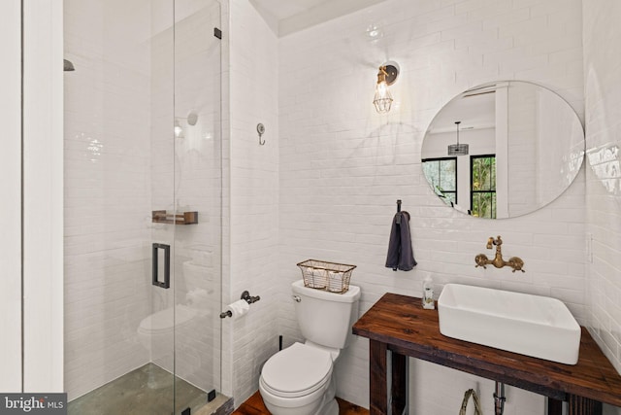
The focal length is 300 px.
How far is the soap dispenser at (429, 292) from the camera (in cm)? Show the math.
Edge pixels: (428, 275), (428, 309)
True span ≈ 19.3 cm
Span in pixels = 309 - 275 = 34 px
Depth = focal length * true span / span in pixels = 300 * 19.3 / 34 = 170.3 cm
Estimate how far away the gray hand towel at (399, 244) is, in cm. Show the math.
Edge pixels: (407, 211), (398, 270)
True span ≈ 36.2 cm
Span in pixels = sqrt((407 - 398)^2 + (270 - 211)^2) = 60 px
Depth = focal length * true span / span in pixels = 300 * 36.2 / 60 = 181.0 cm
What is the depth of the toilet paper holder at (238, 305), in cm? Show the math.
Edge pixels: (219, 318), (249, 291)
True span ≈ 26.3 cm
Span in pixels = sqrt((249 - 219)^2 + (318 - 291)^2) = 40 px
Depth = focal length * true span / span in pixels = 300 * 26.3 / 40 = 197.2 cm
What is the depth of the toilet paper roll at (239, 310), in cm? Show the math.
Edge pixels: (230, 316), (250, 306)
True span ≈ 13.9 cm
Span in pixels = sqrt((250 - 230)^2 + (316 - 306)^2) = 22 px
Depth = focal length * true span / span in pixels = 300 * 13.9 / 22 = 189.5 cm
